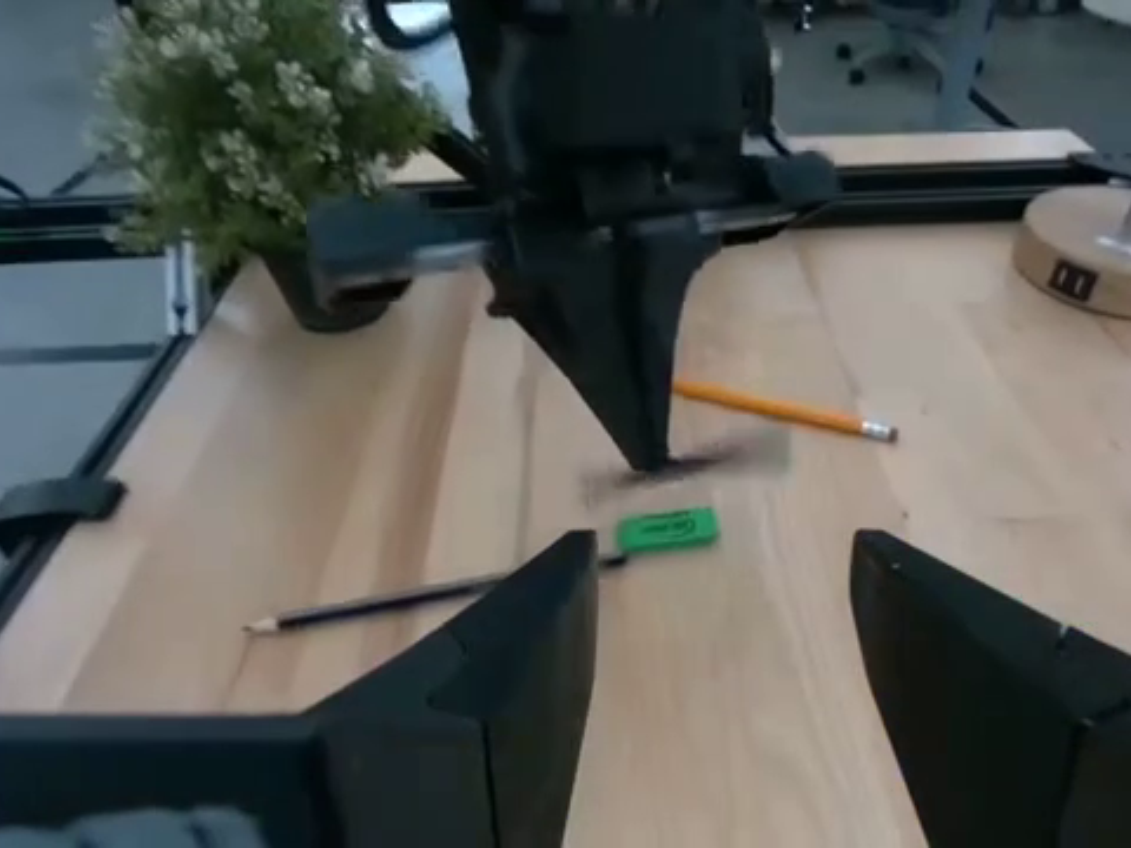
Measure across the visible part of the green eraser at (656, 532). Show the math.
True span: about 4.8 cm
Edges: (619, 537), (717, 524)
Span in the image = sqrt((717 - 619)^2 + (537 - 524)^2) = 99 px
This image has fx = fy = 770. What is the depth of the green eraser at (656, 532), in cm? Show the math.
Depth = focal length * true span / span in the image = 770 * 4.8 / 99 = 37.3 cm
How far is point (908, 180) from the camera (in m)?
0.635
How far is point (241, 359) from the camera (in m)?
0.492
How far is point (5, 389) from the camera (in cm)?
185.5
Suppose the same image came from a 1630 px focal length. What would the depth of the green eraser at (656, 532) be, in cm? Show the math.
Depth = focal length * true span / span in the image = 1630 * 4.8 / 99 = 79.0 cm
